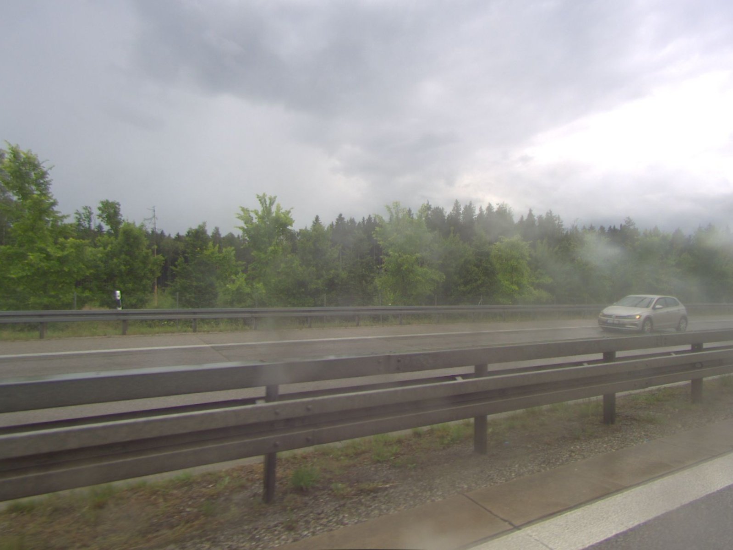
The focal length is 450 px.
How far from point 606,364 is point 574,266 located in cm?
2790

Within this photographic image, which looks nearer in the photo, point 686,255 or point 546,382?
point 546,382

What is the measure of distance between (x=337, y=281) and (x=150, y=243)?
311 inches

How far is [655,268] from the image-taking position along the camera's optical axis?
3387 centimetres

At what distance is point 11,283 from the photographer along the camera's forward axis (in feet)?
50.6

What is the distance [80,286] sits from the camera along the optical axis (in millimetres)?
16443

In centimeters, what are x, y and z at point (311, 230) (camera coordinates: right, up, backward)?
(-248, 194, -2052)

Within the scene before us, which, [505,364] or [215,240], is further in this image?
[215,240]

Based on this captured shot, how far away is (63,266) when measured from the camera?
15.1m

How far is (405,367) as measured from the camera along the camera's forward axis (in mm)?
3703

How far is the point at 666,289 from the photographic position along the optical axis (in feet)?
112

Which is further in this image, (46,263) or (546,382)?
(46,263)

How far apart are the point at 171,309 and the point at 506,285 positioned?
18.1 metres

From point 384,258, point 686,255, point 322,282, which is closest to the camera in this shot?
point 322,282

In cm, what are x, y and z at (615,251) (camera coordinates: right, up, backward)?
(1766, 157, -3164)

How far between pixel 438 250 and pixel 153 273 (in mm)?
13528

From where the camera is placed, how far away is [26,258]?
1578 centimetres

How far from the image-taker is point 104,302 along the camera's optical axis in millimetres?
16695

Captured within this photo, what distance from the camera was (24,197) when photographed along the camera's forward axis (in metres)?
14.3

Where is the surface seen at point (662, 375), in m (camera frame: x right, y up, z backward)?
(3.72, -1.22, -5.60)

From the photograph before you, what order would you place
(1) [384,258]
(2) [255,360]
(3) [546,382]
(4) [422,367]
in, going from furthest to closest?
(1) [384,258]
(3) [546,382]
(4) [422,367]
(2) [255,360]

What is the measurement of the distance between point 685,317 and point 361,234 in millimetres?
16811

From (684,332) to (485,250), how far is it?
64.1 ft
